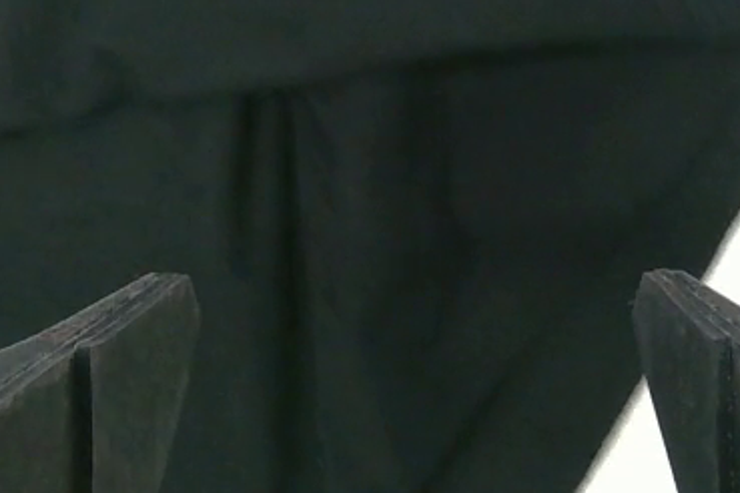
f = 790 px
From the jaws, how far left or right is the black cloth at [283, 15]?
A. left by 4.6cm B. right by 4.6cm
A. left by 4.6cm
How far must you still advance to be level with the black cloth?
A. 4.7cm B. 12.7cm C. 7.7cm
B. 12.7cm
